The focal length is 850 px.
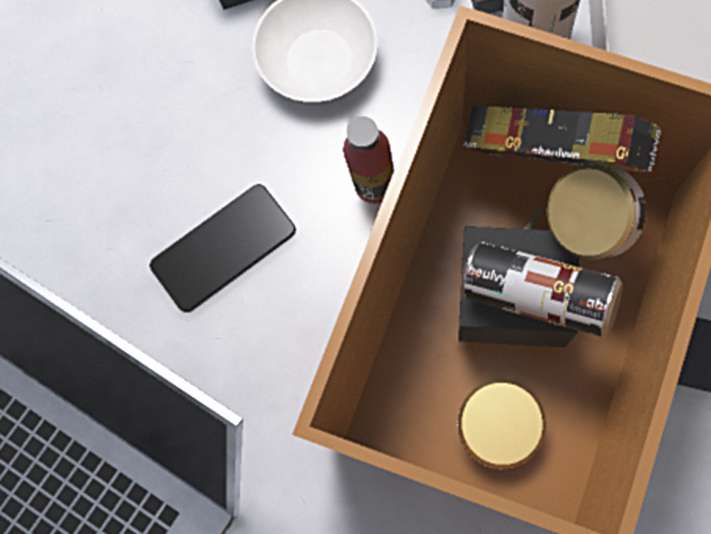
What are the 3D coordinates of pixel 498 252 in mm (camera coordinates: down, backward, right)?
(-13, -738, 126)

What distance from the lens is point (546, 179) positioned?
0.894 m

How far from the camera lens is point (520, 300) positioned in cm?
72.1

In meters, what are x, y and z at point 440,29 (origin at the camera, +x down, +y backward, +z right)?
(-0.269, -0.953, 0.097)

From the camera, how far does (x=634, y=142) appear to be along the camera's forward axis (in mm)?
681

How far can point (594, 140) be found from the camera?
702 millimetres

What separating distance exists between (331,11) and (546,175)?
302 mm

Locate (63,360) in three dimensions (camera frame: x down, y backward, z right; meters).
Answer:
(0.083, -0.785, -0.258)

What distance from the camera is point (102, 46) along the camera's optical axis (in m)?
0.991

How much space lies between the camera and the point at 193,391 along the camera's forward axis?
0.668 metres

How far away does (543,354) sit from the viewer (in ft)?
2.785

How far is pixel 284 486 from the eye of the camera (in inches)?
33.42

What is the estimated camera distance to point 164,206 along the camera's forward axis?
0.936 meters
